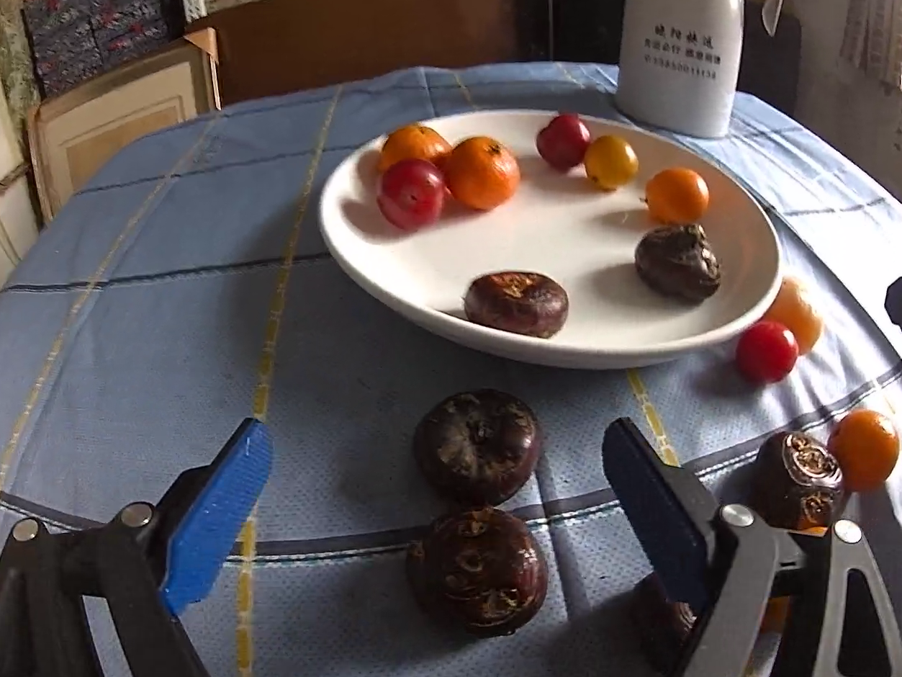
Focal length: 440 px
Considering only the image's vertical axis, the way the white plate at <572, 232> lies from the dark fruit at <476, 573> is up.
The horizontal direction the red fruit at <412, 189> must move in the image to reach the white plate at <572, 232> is right.
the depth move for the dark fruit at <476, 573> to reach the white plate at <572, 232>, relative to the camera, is farther
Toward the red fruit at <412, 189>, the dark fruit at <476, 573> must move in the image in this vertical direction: up.
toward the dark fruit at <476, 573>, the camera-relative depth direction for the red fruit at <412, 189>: closer
